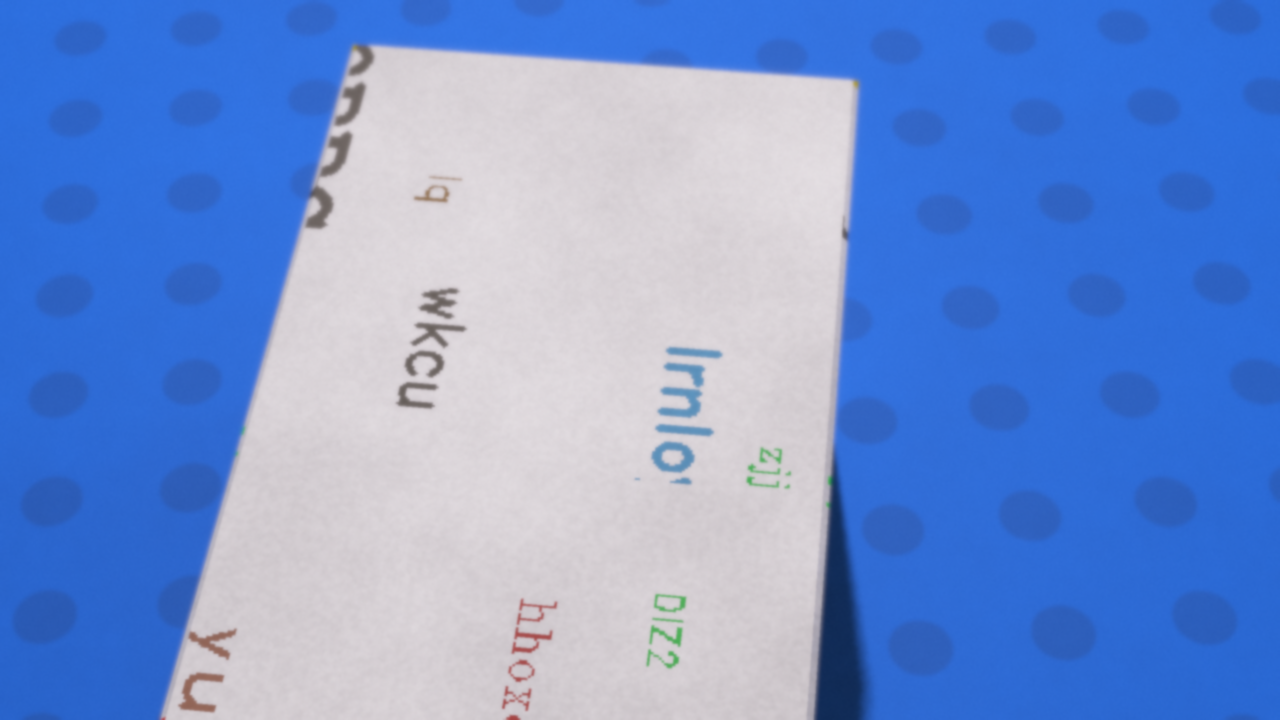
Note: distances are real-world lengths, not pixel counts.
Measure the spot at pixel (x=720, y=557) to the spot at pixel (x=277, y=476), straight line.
About 5.2 cm, straight-line.
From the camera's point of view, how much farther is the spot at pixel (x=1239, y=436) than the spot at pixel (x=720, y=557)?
9.9 cm.
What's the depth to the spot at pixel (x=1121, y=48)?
It's 40.1 cm away.
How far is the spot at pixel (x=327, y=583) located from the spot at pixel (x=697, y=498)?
Estimated: 4.2 cm.
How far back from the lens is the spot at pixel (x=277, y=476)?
Maybe 25.4 cm.
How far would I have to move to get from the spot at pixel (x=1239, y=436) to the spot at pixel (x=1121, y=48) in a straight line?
Around 8.9 cm, point to point.
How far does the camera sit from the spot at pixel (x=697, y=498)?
It's roughly 25.1 cm from the lens.
